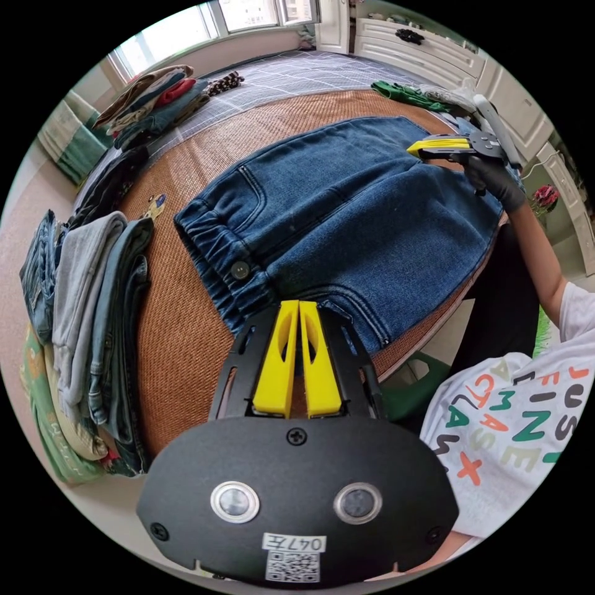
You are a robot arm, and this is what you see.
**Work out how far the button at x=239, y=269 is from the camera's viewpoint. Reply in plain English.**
About 230 mm.

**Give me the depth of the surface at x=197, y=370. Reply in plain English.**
235 mm, roughly.

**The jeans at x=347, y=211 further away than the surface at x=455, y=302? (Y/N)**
N

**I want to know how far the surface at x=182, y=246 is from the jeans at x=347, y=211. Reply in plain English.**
They're about 298 mm apart.

